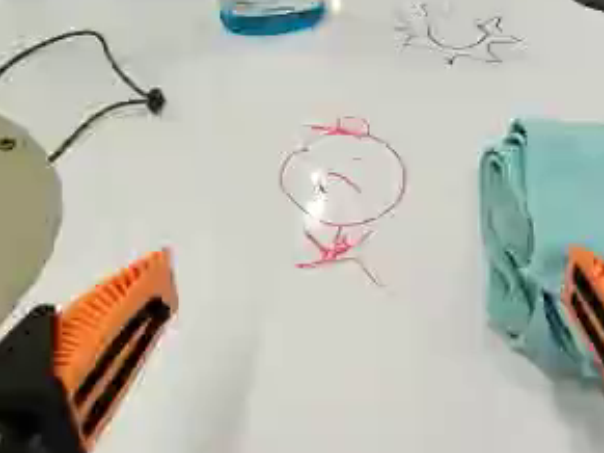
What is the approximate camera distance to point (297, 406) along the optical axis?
243mm

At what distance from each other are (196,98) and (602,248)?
32.9cm

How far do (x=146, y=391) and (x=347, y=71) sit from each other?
1.009ft

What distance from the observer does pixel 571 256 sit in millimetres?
171

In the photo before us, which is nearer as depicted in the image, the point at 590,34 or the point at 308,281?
the point at 308,281

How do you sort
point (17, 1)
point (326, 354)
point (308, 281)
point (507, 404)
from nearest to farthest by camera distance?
point (507, 404) < point (326, 354) < point (308, 281) < point (17, 1)

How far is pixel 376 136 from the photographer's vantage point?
37.4 centimetres

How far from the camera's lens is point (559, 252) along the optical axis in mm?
253

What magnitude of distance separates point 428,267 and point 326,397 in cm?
9.4

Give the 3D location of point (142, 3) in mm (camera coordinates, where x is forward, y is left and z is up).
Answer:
(564, 184, 259)

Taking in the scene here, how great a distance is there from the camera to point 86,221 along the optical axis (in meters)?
0.339

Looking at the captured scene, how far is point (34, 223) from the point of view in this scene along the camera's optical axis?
0.336m

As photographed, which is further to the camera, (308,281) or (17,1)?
(17,1)

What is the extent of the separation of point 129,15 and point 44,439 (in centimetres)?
52.3

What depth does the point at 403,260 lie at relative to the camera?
0.294m

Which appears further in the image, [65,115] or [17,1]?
[17,1]

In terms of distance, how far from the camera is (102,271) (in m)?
0.310

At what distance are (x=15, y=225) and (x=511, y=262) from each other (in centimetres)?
30.1

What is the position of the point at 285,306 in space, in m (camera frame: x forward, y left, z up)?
(0.281, 0.008, -0.041)

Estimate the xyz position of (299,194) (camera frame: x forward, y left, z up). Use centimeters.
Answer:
(33.9, 0.1, 2.3)

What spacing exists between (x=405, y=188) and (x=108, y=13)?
419mm

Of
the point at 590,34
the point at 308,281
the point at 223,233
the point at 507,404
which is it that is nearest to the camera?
the point at 507,404

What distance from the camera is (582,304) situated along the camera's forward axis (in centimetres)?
16.3
